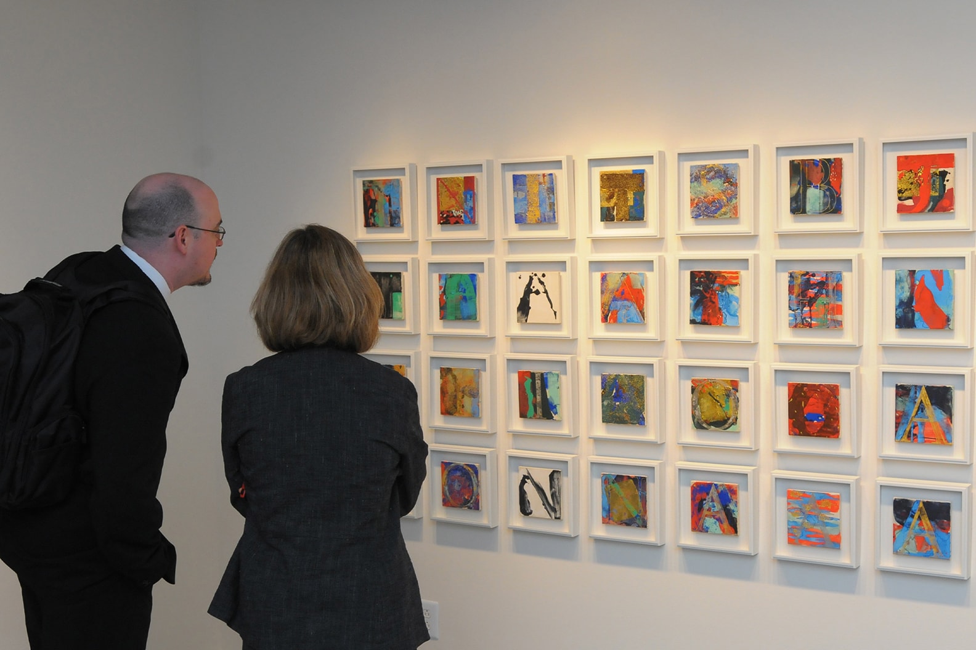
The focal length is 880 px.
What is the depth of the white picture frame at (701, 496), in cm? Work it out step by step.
Edges: (716, 464), (716, 551)
Physical span ≈ 26.1 cm
Span in the image = 551 - 464 = 87 px
Distance = focal length * physical span / span in the image = 880 * 26.1 / 87 = 264.0 cm
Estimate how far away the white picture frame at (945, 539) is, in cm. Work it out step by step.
Edges: (924, 480), (924, 575)
Physical span ≈ 25.6 cm
Span in the image = 575 - 480 = 95 px
Distance = focal length * physical span / span in the image = 880 * 25.6 / 95 = 237.1 cm
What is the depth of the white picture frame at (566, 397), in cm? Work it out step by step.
Edges: (541, 353), (541, 434)
Physical span ≈ 26.3 cm
Span in the image = 434 - 353 = 81 px
Distance = focal length * physical span / span in the image = 880 * 26.3 / 81 = 285.7 cm
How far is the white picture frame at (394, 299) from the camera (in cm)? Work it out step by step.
Edges: (392, 255), (392, 333)
Physical span ≈ 27.2 cm
Span in the image = 333 - 255 = 78 px
Distance = focal length * physical span / span in the image = 880 * 27.2 / 78 = 306.9 cm
